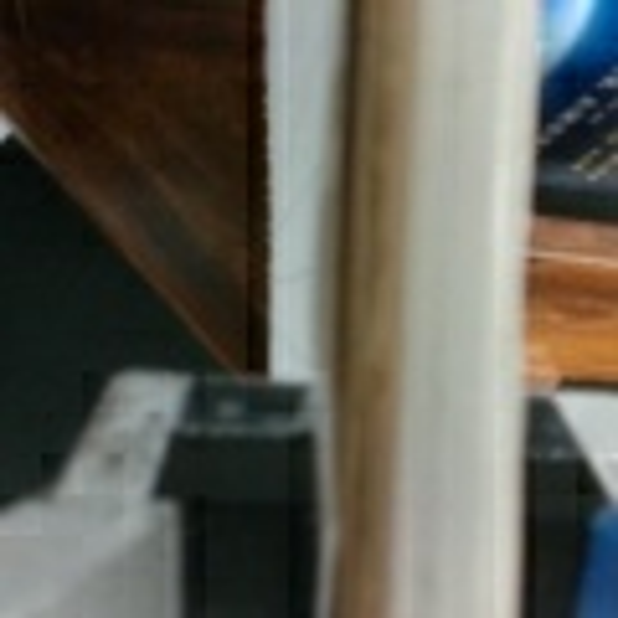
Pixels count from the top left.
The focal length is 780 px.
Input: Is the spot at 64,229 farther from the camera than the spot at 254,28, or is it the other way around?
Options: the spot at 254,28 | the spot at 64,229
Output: the spot at 64,229
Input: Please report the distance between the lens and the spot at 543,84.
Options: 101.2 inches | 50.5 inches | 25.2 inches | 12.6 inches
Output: 12.6 inches
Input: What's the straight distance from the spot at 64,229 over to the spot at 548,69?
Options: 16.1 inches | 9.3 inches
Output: 16.1 inches
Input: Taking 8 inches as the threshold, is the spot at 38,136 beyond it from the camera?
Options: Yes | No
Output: Yes
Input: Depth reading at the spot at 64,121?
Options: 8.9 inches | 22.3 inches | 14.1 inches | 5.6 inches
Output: 14.1 inches
